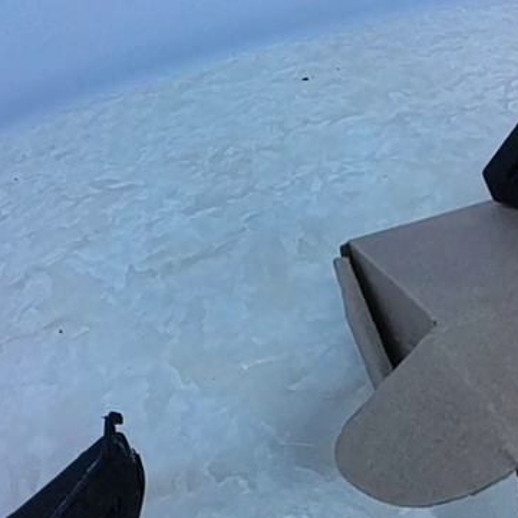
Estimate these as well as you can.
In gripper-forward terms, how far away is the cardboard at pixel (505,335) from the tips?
Roughly 1.2 inches.

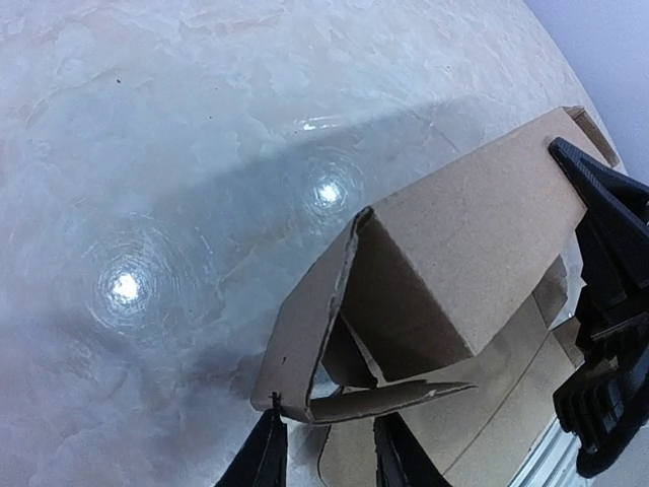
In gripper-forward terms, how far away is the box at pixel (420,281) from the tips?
Roughly 0.4 inches.

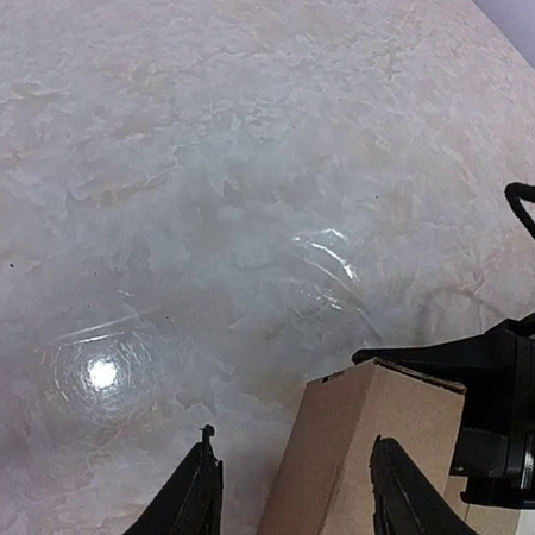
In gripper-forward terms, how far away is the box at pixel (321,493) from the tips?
Roughly 1.3 inches.

